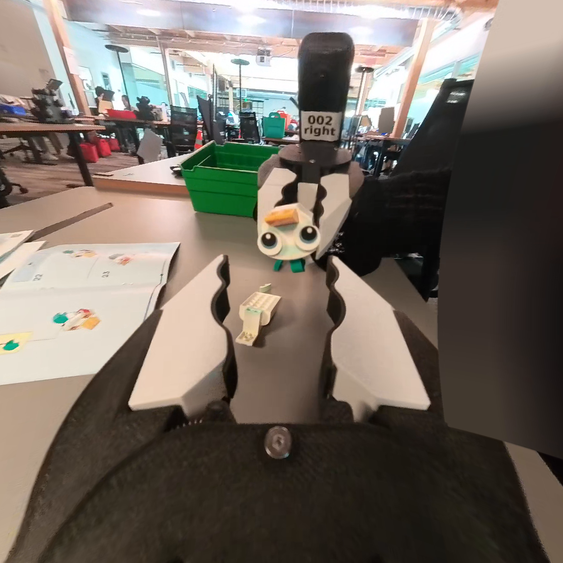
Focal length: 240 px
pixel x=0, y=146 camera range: 430.1 centimeters.
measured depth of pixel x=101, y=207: 51.6 centimeters.
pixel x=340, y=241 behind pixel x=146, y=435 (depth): 30.4 centimeters.
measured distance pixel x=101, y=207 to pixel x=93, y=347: 44.0 centimeters.
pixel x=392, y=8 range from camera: 416.5 centimeters.
